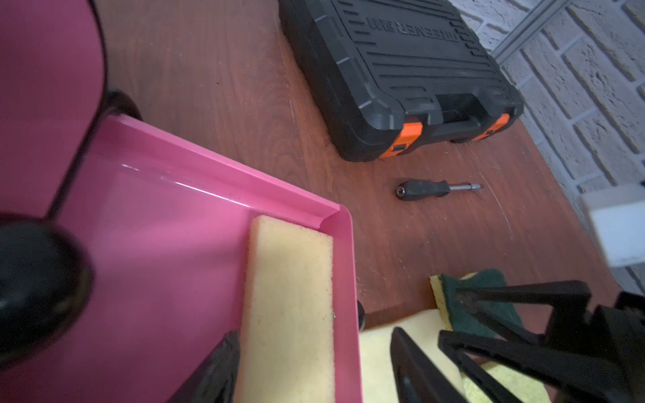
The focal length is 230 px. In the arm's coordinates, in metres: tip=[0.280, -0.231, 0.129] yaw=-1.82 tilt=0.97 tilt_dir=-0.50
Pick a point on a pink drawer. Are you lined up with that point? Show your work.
Pink drawer: pixel (216, 171)
Going straight down, the gripper lands at: (280, 332)
Error right in the image ≈ -0.059 m
Error up in the image ≈ 0.097 m
Image right, in the arm's axes = (cos(yaw), sin(yaw)) = (cos(-1.82), sin(-1.82)) = (-0.247, -0.969)
Image up, in the arm's axes = (-sin(yaw), cos(yaw)) = (0.969, -0.247)
Move = error right · image right + error up · image up = -0.059 · (-0.247, -0.969) + 0.097 · (0.969, -0.247) = (0.109, 0.033) m
Target = tip + move = (0.280, -0.231) + (0.109, 0.033) = (0.389, -0.198) m
Length of the move = √(0.109² + 0.033²) = 0.114 m
Lined up (within 0.02 m)? 0.114 ≥ 0.02, so no
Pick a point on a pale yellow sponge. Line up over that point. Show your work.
Pale yellow sponge: pixel (290, 299)
Going straight down, the gripper lands at: (280, 332)
Error right in the image ≈ 0.006 m
Error up in the image ≈ 0.020 m
Image right, in the arm's axes = (cos(yaw), sin(yaw)) = (cos(-1.82), sin(-1.82)) = (-0.247, -0.969)
Image up, in the arm's axes = (-sin(yaw), cos(yaw)) = (0.969, -0.247)
Move = error right · image right + error up · image up = 0.006 · (-0.247, -0.969) + 0.020 · (0.969, -0.247) = (0.018, -0.011) m
Target = tip + move = (0.280, -0.231) + (0.018, -0.011) = (0.298, -0.242) m
Length of the move = √(0.018² + (-0.011)²) = 0.021 m
Lined up before moving (within 0.02 m)? 0.021 ≥ 0.02, so no
